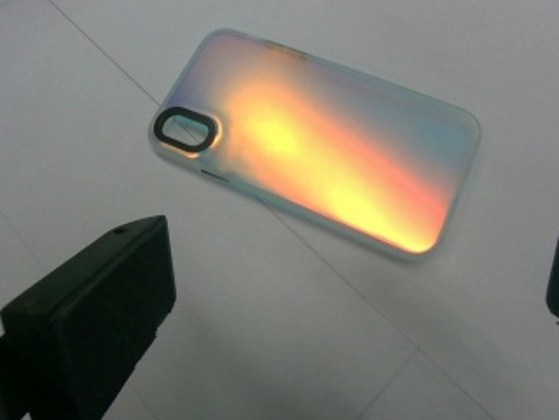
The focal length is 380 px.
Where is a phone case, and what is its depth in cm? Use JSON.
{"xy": [318, 137], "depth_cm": 17.9}
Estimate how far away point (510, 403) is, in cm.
14.3
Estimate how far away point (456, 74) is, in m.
0.190
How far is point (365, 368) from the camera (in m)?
0.151
